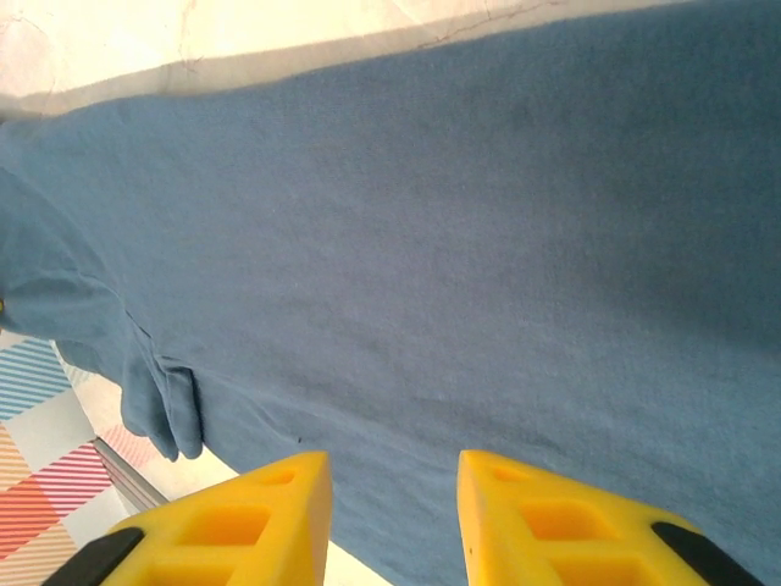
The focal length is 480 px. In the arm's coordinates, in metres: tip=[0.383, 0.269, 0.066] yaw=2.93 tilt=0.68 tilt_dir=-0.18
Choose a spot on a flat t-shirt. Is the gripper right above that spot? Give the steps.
Flat t-shirt: pixel (464, 243)
Spot straight below the gripper: (515, 351)
Gap right in the image: about -0.017 m
Gap up in the image: about 0.028 m
Image right, in the arm's axes = (cos(yaw), sin(yaw)) = (cos(2.93), sin(2.93)) = (-0.978, 0.210)
Image up, in the arm's axes = (-sin(yaw), cos(yaw)) = (-0.210, -0.978)
Move = gap right * image right + gap up * image up = -0.017 * (-0.978, 0.210) + 0.028 * (-0.210, -0.978) = (0.011, -0.031) m
New position = tip + move = (0.383, 0.269) + (0.011, -0.031) = (0.394, 0.238) m
Length of the move = sqrt(0.011^2 + (-0.031)^2) = 0.033 m
Lined up (within 0.02 m)? 0.033 >= 0.02, so no
